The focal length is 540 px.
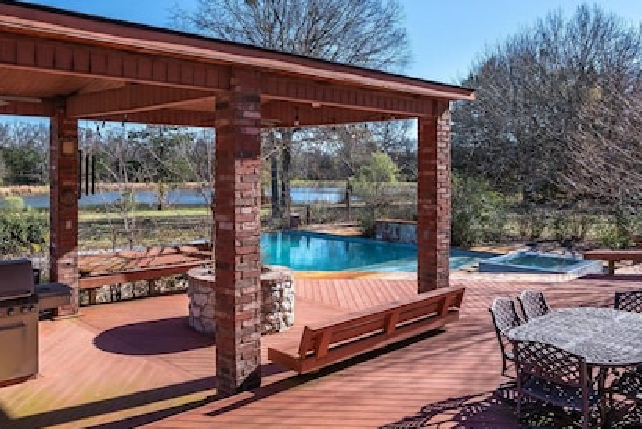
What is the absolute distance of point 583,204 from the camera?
17061 millimetres

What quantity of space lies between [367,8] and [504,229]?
30.9ft

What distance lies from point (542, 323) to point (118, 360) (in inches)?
155

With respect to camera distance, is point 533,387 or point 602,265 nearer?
point 533,387

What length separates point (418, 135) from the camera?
6.68m

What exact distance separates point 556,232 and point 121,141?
1270 cm

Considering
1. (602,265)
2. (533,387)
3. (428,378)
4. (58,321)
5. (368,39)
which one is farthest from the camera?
(368,39)

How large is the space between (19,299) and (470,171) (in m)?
21.6

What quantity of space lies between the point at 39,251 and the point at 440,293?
9538 millimetres

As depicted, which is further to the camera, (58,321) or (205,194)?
(205,194)

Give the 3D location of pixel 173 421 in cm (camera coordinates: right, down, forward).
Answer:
(-103, 143, 382)

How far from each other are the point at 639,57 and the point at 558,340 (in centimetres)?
2057

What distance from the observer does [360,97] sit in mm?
5687

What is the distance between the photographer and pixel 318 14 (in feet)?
63.3

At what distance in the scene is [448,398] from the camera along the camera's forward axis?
14.4ft

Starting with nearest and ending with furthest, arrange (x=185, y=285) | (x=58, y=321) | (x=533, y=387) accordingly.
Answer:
1. (x=533, y=387)
2. (x=58, y=321)
3. (x=185, y=285)

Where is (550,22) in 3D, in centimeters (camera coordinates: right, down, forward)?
(1001, -845, 2397)

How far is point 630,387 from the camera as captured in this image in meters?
3.81

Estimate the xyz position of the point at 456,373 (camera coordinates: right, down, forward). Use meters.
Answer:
(1.16, 1.36, 4.93)

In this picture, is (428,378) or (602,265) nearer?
(428,378)

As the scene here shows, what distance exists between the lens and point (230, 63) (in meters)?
4.10

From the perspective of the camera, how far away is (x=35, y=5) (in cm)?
297

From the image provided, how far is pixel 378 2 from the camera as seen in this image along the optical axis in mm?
19901
